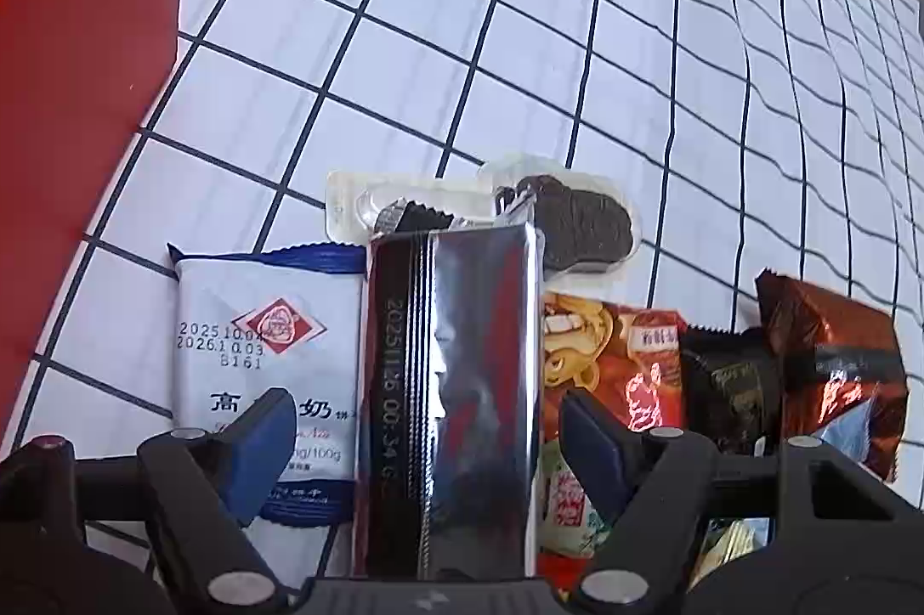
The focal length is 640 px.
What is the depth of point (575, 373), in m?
0.18
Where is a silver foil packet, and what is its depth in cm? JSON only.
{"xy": [447, 452], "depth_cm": 14.7}
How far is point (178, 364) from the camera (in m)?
0.15
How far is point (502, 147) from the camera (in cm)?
22.8
